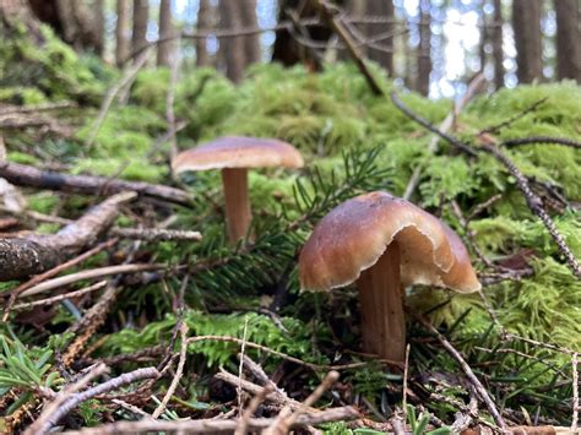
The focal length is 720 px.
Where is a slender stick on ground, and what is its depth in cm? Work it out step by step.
Pixel: (88, 276)
Opposite edges: (18, 295), (163, 265)
Apparent size = sqrt((163 - 18)^2 + (295 - 265)^2) = 148 px
Physical size ≈ 6.1 cm
Depth = focal length * physical size / apparent size = 720 * 6.1 / 148 = 29.7 cm
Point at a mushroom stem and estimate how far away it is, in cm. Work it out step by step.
Pixel: (383, 306)
Opposite edges: (385, 358), (387, 246)
Apparent size = sqrt((387 - 385)^2 + (358 - 246)^2) = 112 px
Physical size ≈ 4.4 cm
Depth = focal length * physical size / apparent size = 720 * 4.4 / 112 = 28.3 cm
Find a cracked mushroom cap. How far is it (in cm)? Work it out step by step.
Pixel: (373, 237)
Opposite edges: (307, 242), (467, 251)
Apparent size = sqrt((467 - 307)^2 + (251 - 242)^2) = 160 px
Physical size ≈ 6.0 cm
Depth = focal length * physical size / apparent size = 720 * 6.0 / 160 = 27.0 cm
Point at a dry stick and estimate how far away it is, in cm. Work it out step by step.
Pixel: (276, 353)
Opposite edges: (188, 338), (398, 365)
Apparent size = sqrt((398 - 188)^2 + (365 - 338)^2) = 212 px
Physical size ≈ 7.7 cm
Depth = focal length * physical size / apparent size = 720 * 7.7 / 212 = 26.2 cm
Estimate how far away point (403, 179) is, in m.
0.388
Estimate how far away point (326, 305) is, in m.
0.312
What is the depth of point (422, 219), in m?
0.265
